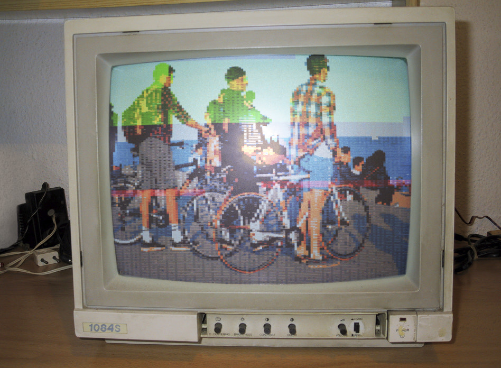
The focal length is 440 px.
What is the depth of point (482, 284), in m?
0.541
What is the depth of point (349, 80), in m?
0.397
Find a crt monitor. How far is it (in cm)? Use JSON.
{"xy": [263, 177], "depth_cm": 39.9}
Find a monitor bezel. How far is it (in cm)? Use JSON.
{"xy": [244, 38], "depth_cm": 39.2}
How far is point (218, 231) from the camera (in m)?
0.407
